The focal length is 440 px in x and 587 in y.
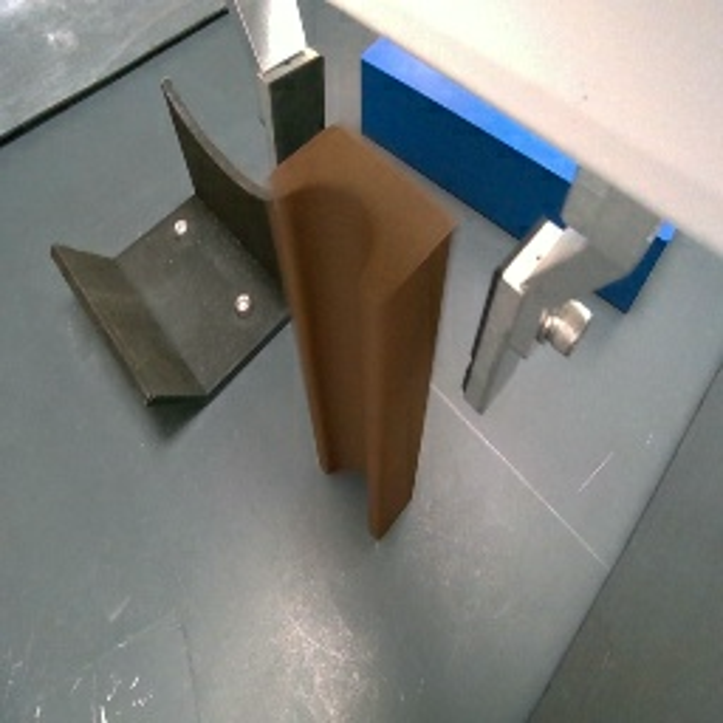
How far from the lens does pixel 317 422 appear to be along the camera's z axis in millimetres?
209

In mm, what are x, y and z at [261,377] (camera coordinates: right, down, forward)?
(-57, 6, 275)

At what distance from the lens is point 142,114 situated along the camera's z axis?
1.291 feet

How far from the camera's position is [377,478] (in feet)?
0.587

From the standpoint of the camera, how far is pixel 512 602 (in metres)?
0.216

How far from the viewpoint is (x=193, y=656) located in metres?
0.211

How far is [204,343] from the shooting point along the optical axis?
0.279 metres

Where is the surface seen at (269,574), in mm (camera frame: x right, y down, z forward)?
(-43, 81, 226)

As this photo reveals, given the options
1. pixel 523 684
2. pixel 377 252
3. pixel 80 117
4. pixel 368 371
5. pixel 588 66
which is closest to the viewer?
pixel 588 66

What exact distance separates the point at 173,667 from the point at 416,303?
7.21 inches

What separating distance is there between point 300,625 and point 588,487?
162 mm

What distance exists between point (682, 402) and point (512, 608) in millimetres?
143

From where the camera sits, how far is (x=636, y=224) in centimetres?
8.3

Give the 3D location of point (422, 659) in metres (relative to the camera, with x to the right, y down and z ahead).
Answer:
(0.033, 0.105, 0.208)

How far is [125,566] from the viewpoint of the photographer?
0.230 meters

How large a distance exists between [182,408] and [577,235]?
235mm

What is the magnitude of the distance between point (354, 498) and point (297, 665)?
0.067 m

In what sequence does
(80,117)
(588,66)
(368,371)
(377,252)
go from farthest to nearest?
(80,117) → (368,371) → (377,252) → (588,66)

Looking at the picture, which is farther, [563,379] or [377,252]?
[563,379]

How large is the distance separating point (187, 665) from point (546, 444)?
0.678 feet

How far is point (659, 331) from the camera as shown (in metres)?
0.279

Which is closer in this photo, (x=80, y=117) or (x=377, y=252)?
(x=377, y=252)

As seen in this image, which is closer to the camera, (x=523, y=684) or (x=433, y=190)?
(x=523, y=684)
